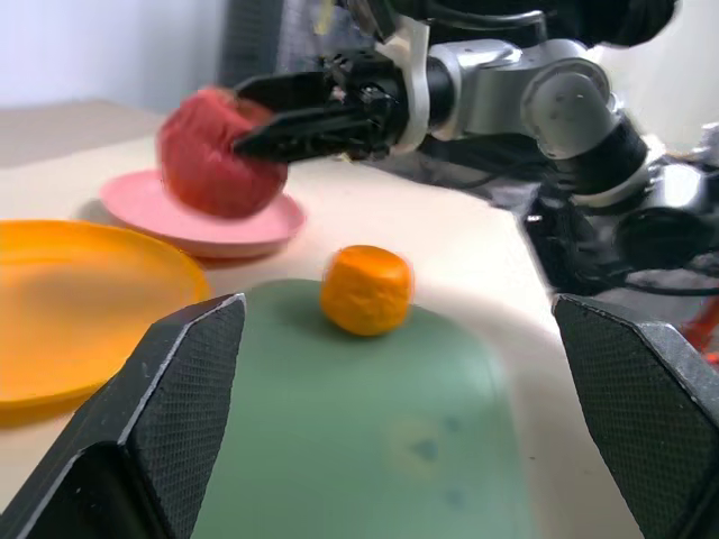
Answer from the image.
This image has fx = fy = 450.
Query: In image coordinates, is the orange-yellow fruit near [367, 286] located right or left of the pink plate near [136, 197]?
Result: right
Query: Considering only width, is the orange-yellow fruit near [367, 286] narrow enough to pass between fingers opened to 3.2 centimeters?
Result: no
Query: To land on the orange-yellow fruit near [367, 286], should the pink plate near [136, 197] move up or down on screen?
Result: down
